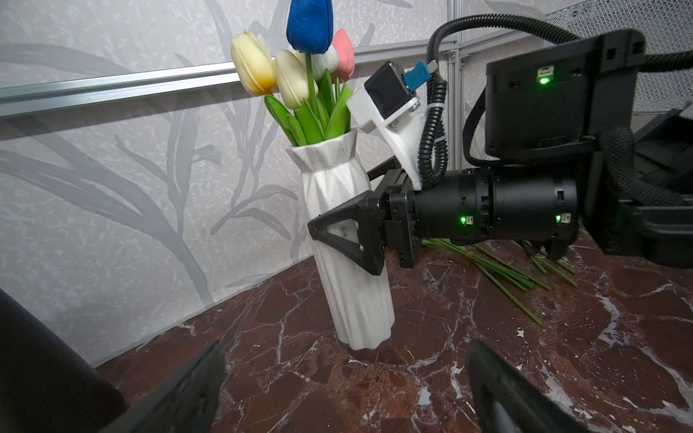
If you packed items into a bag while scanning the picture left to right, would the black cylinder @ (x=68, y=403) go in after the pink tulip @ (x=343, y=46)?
no
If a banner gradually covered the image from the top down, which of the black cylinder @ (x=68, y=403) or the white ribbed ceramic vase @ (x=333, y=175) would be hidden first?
the white ribbed ceramic vase
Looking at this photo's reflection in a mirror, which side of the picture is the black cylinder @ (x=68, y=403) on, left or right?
right
